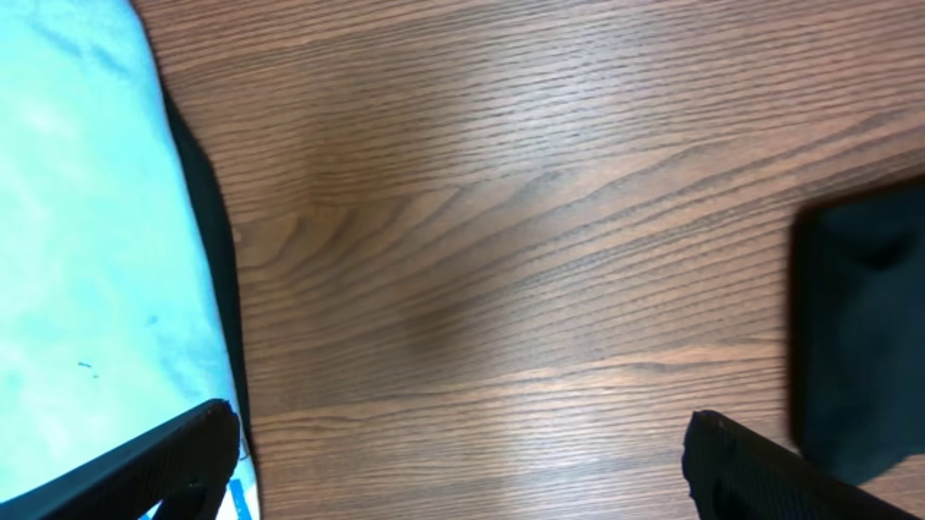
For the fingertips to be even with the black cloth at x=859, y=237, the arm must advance 17.7 centimeters.
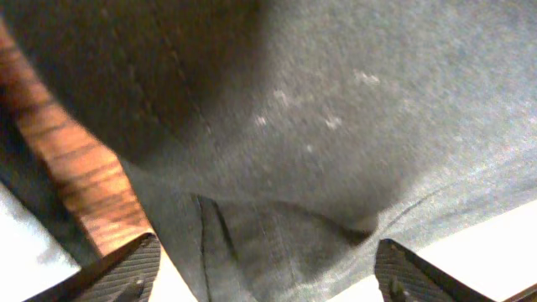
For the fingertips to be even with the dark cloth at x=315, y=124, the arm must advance 2.3 centimeters.
